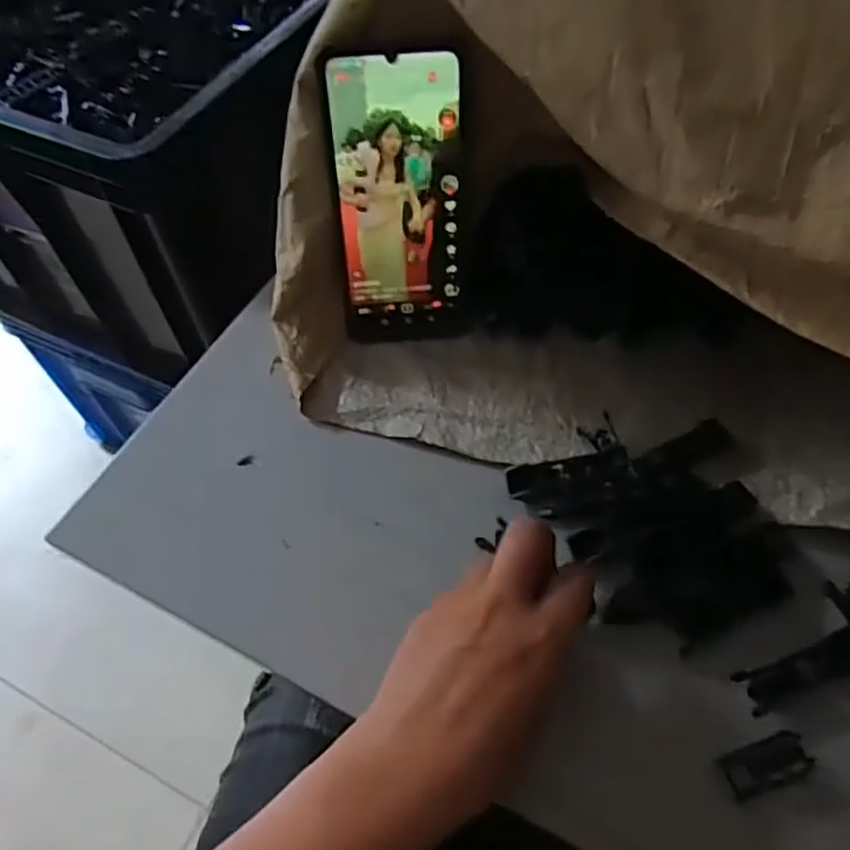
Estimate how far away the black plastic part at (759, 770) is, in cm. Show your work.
Opposite edges: (726, 781), (804, 749)
True size across the line of sight ≈ 3.8 cm
Size in the image = √((804 - 726)² + (781 - 749)²) = 84 px
Focal length ≈ 670 px
Distance = focal length · true size / size in the image = 670 · 3.8 / 84 = 30.3 cm
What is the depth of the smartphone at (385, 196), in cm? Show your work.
Opposite edges: (390, 54), (409, 338)
True size across the line of sight ≈ 16.8 cm
Size in the image = √((409 - 390)² + (338 - 54)²) = 285 px
Distance = focal length · true size / size in the image = 670 · 16.8 / 285 = 39.5 cm
